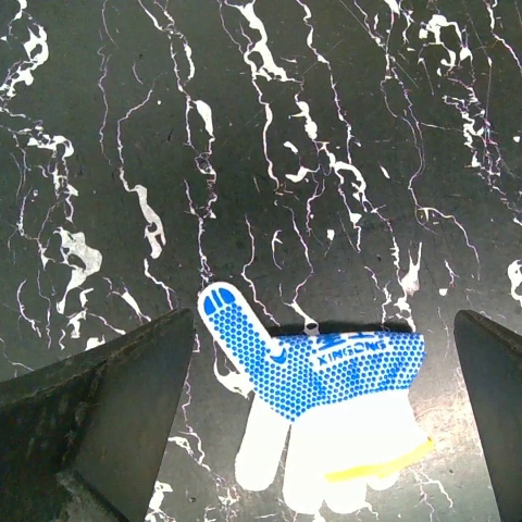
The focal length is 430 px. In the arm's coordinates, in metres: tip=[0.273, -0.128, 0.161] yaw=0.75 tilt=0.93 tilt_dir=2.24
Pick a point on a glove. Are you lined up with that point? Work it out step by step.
Glove: at (335, 386)
Where the gripper would land if it went straight down: (304, 303)
Error right in the image ~ 0.019 m
Error up in the image ~ -0.053 m
Image right, in the arm's axes = (cos(yaw), sin(yaw)) = (cos(0.75), sin(0.75)) = (0.732, 0.682)
Image up, in the arm's axes = (-sin(yaw), cos(yaw)) = (-0.682, 0.732)
Move = error right * image right + error up * image up = 0.019 * (0.732, 0.682) + (-0.053) * (-0.682, 0.732) = (0.050, -0.026) m
New position = tip + move = (0.273, -0.128) + (0.050, -0.026) = (0.323, -0.154) m
Distance to move = sqrt(0.050**2 + (-0.026)**2) = 0.056 m
Lined up (within 0.02 m)? 0.056 >= 0.02, so no
